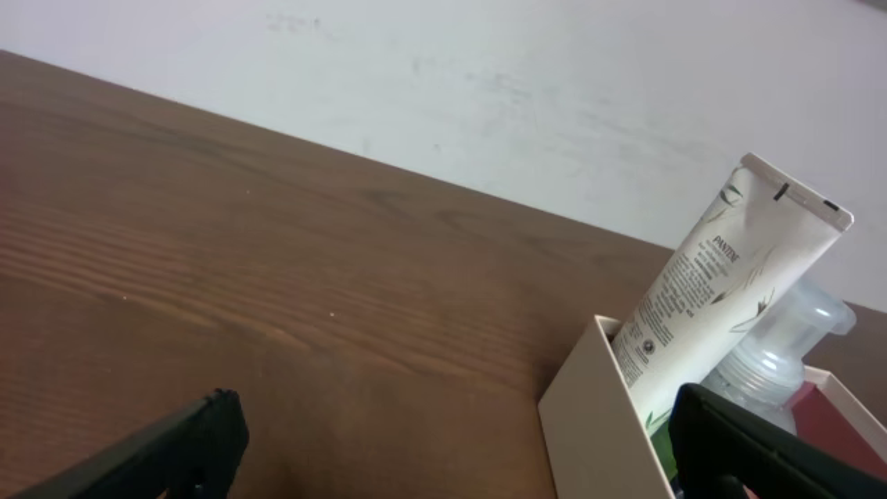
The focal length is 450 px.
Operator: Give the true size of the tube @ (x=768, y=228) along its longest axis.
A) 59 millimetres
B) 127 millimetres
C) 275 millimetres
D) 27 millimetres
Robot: B) 127 millimetres
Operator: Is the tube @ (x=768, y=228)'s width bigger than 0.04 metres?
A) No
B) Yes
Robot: B) Yes
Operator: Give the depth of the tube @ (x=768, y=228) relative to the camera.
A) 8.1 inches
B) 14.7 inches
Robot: A) 8.1 inches
